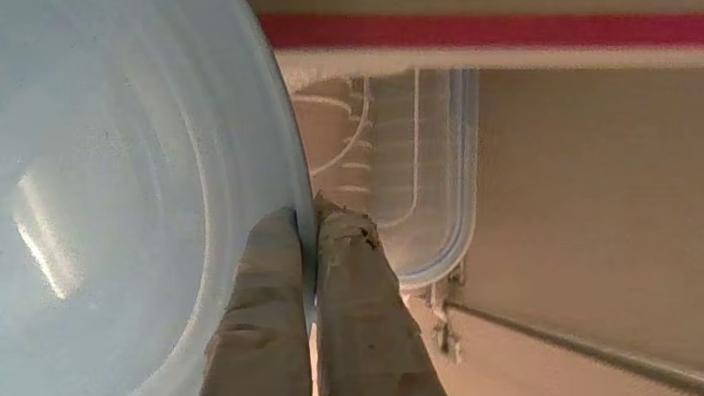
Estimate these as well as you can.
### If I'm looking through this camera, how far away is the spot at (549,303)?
approximately 324 millimetres

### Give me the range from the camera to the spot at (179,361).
approximately 159 millimetres

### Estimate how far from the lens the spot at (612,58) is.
approximately 184 millimetres

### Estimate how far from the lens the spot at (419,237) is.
approximately 364 millimetres

